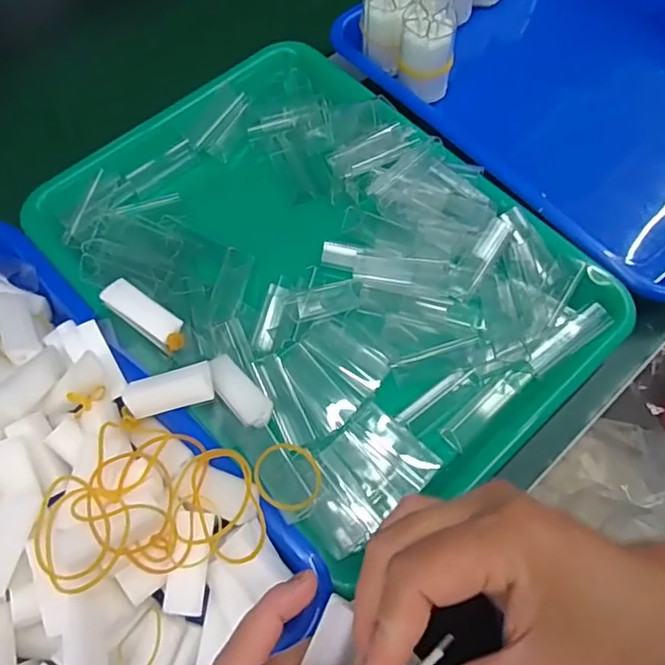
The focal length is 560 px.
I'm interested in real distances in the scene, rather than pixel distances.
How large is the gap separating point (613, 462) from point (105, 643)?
0.705 meters

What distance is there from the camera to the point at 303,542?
28.0 cm

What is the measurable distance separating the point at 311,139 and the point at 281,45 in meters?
0.081

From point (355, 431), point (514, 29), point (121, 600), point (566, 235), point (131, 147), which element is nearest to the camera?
point (121, 600)

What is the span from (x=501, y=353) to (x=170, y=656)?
23.9 cm

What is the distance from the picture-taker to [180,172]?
1.339 feet

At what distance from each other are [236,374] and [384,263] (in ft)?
0.392

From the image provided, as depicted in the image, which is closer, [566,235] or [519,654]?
[519,654]

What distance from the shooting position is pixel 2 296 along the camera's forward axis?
334 mm

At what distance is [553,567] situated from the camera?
17.4cm

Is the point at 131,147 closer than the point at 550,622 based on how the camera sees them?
No

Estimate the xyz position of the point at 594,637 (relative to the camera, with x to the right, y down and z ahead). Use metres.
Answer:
(0.082, 0.096, 0.176)

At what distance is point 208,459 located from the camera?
290 mm

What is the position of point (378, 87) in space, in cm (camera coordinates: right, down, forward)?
(3.4, -18.4, 42.0)

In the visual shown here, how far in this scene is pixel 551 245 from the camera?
35.7 centimetres

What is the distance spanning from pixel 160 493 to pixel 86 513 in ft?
0.119

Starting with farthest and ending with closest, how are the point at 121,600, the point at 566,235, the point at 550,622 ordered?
the point at 566,235 → the point at 121,600 → the point at 550,622

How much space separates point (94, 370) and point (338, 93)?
272mm

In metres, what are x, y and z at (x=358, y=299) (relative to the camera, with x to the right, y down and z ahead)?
(0.016, -0.021, 0.349)

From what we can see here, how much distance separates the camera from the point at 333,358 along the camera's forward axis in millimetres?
338

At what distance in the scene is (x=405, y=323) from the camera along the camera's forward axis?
345 mm

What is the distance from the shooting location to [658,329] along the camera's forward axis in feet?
1.165

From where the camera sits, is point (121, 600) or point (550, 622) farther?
point (121, 600)
